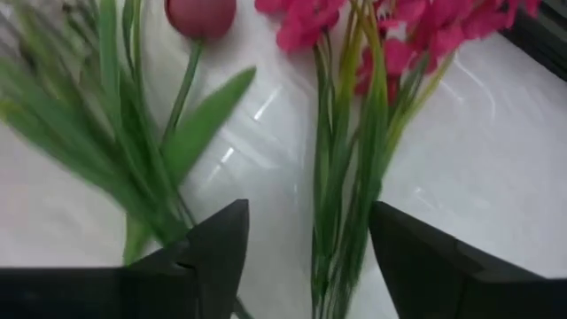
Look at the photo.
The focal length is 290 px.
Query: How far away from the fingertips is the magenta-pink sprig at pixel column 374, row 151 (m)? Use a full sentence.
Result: The distance from the fingertips to the magenta-pink sprig at pixel column 374, row 151 is 0.037 m.
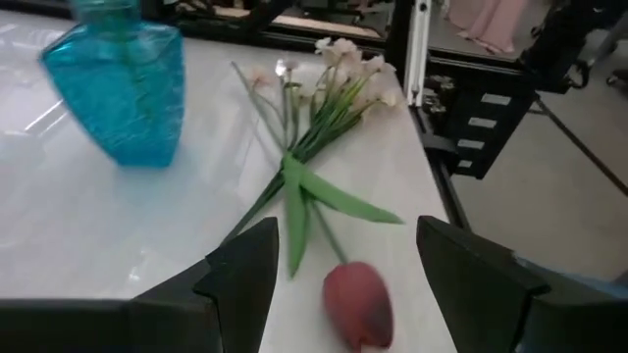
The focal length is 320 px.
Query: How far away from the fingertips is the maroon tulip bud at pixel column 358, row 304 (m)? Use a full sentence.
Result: The distance from the fingertips to the maroon tulip bud at pixel column 358, row 304 is 0.066 m.
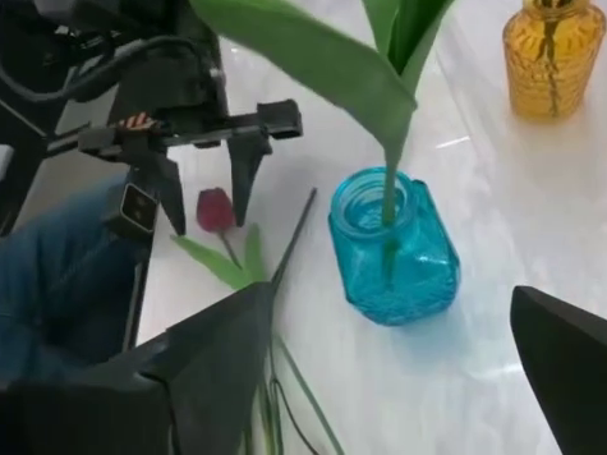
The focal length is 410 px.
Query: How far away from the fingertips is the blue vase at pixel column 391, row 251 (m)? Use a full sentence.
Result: The distance from the fingertips to the blue vase at pixel column 391, row 251 is 0.111 m.
